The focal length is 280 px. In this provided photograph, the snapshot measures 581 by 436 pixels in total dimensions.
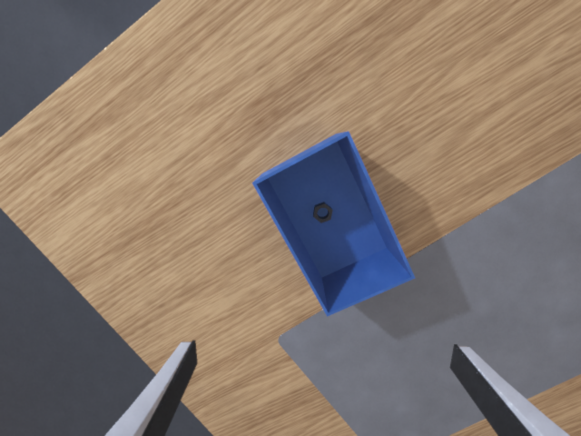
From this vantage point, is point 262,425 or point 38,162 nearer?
point 38,162

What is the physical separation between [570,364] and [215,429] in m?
0.408

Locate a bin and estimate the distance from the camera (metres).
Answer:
[339, 239], 0.266 metres

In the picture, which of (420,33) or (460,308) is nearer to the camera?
(420,33)

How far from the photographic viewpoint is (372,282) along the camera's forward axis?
227 millimetres

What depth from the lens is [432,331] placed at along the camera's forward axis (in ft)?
0.960

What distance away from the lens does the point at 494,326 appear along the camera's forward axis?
0.290 meters

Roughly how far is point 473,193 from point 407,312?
0.437ft

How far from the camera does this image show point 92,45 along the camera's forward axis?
1.030 meters

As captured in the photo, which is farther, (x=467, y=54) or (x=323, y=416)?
(x=323, y=416)

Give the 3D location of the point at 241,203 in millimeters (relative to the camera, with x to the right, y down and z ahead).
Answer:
(-47, -14, 262)

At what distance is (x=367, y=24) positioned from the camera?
0.221 meters

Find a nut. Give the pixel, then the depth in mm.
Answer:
(325, 217), 255 mm

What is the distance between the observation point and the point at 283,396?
0.321 m

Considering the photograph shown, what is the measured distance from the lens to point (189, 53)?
9.01 inches

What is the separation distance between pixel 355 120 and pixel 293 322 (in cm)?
20.9

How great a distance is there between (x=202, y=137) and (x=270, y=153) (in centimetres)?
6.1

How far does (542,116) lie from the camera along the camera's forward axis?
236 millimetres

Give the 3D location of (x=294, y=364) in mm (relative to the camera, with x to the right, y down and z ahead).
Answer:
(5, 163, 309)
